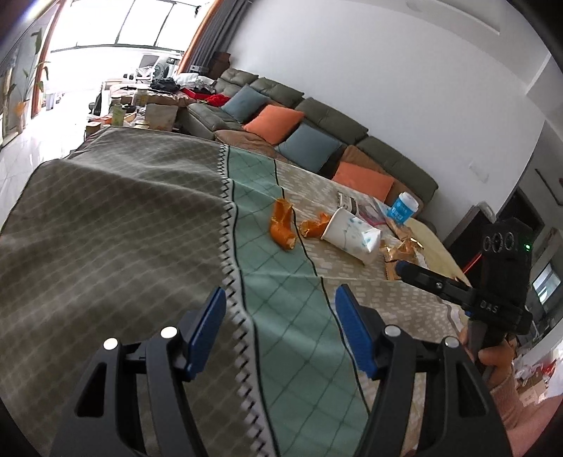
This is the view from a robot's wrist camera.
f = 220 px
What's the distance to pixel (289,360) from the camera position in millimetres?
130mm
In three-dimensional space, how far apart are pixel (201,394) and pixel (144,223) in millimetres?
135mm
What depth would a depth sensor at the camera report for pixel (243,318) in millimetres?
137mm
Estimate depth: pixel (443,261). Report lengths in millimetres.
479mm
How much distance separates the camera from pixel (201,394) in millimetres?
89mm
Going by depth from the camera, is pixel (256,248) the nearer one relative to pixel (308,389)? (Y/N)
N
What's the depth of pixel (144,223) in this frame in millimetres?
152mm
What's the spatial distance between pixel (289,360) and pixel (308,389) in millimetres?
25mm
